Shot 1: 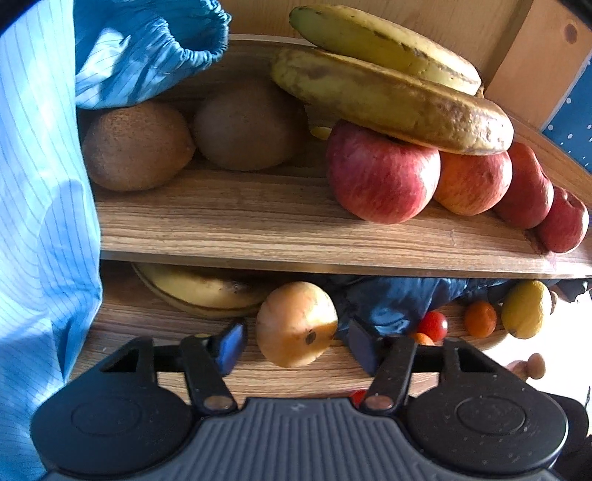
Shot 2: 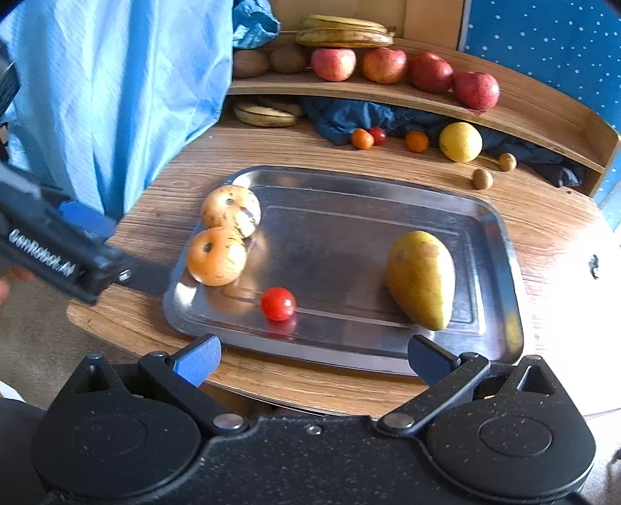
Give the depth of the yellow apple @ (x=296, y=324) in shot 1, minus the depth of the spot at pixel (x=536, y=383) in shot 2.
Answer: 7.1 cm
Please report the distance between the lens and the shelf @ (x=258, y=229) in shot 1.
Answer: 13.5 cm
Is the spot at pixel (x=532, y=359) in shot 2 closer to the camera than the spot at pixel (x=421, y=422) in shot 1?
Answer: no
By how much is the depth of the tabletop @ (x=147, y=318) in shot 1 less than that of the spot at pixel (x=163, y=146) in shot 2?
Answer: 16.0 cm
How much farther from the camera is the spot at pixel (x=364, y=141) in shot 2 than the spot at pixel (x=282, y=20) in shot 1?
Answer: 22.4 cm
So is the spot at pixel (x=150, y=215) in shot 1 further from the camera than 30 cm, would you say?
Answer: no
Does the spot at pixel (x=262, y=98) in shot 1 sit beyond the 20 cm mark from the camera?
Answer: no
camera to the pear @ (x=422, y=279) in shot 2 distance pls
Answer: 18.3 cm
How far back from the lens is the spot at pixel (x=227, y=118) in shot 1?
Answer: 11.9 cm
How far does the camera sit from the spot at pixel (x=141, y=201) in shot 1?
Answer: 13.0 cm
